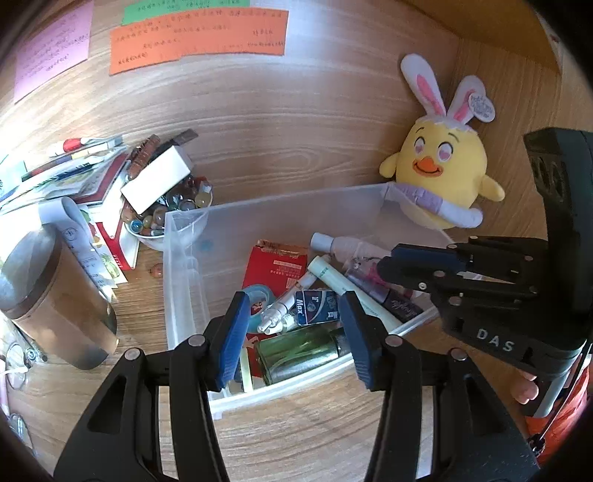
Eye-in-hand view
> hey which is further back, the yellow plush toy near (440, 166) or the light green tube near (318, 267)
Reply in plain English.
It would be the yellow plush toy.
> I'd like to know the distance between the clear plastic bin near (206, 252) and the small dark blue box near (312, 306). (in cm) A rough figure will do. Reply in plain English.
Looks like 13 centimetres.
